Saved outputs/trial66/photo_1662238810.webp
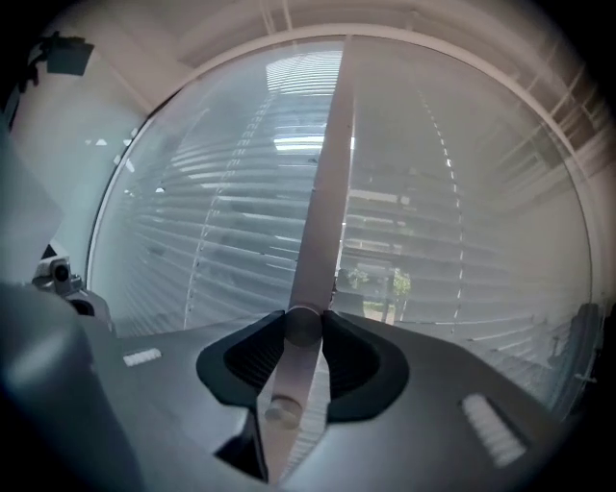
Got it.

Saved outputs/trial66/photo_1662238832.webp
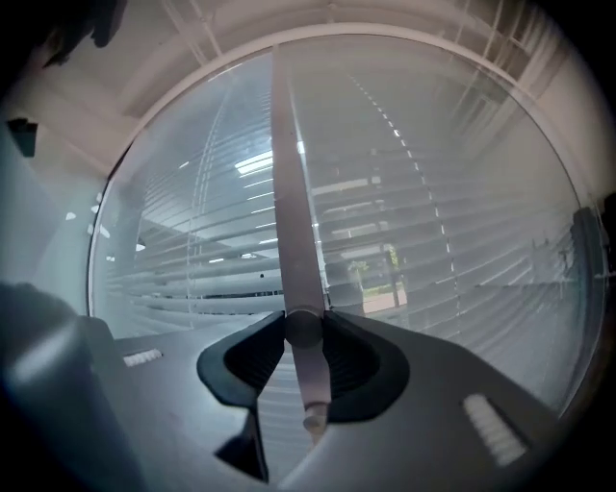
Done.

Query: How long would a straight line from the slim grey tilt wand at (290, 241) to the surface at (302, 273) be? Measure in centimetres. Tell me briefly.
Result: It's about 2.6 cm.
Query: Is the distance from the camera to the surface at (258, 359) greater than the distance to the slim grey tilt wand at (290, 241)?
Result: no
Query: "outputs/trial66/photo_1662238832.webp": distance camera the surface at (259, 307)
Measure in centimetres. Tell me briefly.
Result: Roughly 15.2 cm.
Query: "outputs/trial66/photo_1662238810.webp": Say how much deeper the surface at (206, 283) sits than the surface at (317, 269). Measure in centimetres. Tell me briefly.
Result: The surface at (206, 283) sits 6.1 cm further back.
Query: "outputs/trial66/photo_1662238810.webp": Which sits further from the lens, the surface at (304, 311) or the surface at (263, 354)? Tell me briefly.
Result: I think the surface at (304, 311).
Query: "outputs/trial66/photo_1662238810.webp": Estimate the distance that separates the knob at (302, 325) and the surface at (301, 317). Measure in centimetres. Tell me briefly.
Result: Roughly 0.6 cm in a straight line.
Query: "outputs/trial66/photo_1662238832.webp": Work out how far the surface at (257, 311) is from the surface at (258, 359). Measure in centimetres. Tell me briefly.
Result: Just about 9.1 cm.
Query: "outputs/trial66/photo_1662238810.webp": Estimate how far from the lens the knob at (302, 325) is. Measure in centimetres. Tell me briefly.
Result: 10.0 cm or so.
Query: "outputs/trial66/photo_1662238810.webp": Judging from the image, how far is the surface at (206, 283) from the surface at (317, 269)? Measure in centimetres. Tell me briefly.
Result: I get 15.7 cm.
